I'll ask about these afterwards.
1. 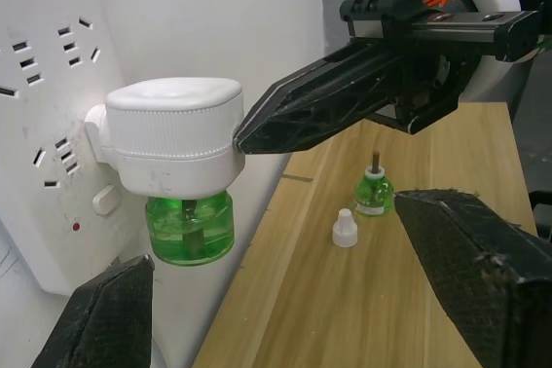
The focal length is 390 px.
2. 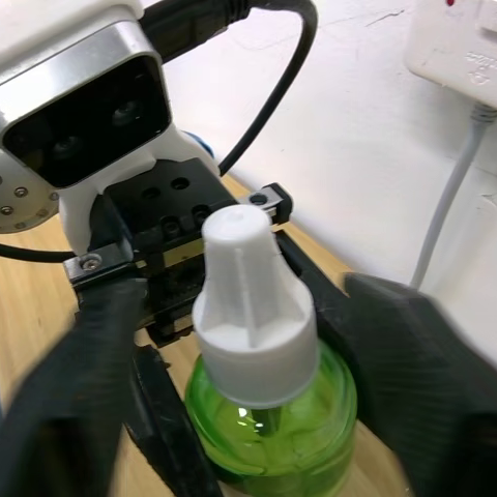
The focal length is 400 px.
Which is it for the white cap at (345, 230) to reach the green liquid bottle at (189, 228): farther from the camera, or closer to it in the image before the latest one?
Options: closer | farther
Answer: closer
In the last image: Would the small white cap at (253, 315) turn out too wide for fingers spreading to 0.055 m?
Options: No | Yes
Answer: No
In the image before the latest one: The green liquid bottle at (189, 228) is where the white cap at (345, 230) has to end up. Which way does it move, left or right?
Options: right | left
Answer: left
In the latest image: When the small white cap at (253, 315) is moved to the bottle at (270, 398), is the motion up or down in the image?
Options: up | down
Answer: down
